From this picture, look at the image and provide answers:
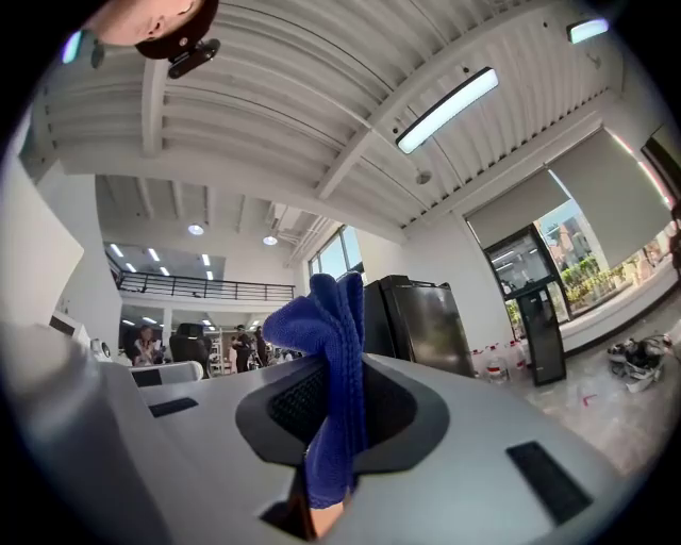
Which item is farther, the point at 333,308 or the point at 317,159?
the point at 317,159

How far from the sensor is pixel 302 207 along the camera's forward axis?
6.055ft

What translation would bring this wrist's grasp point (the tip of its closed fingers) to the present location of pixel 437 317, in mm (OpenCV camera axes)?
(263, 66, 298)

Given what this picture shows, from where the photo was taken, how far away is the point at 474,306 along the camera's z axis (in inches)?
83.30

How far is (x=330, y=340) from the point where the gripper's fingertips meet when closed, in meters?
0.03

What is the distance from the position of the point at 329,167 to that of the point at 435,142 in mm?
1340

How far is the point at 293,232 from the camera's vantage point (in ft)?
21.93

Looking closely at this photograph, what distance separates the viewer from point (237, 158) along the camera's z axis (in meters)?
1.30

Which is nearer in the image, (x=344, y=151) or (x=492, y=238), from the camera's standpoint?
(x=344, y=151)

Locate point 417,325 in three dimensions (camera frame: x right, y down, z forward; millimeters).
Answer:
(161, 113, 334)

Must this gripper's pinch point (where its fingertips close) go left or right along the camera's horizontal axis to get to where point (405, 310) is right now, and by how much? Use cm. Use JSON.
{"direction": "right", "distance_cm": 13.6}

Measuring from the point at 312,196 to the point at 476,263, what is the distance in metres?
2.62

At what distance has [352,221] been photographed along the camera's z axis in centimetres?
229.0

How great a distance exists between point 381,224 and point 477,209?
171.7 cm

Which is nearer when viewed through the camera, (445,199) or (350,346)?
(350,346)

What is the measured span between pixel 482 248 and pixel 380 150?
2.18 m

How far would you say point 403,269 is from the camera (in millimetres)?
3143

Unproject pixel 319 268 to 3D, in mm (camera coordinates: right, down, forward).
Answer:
(-1090, -258, 6634)

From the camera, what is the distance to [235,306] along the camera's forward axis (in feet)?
17.58

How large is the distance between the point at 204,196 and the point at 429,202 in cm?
698.9

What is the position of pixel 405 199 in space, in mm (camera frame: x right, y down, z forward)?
(966, -1215, 2358)

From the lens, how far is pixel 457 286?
2.35 metres

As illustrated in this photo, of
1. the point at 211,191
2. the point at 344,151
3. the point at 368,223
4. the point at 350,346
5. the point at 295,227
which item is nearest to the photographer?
the point at 350,346

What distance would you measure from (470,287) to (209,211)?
8258mm

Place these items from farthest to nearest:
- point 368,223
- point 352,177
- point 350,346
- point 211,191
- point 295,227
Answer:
point 295,227, point 211,191, point 368,223, point 352,177, point 350,346

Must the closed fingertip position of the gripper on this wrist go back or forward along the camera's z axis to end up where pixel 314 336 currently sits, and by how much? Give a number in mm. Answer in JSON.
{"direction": "back", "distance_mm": 21}

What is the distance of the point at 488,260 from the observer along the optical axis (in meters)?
2.06
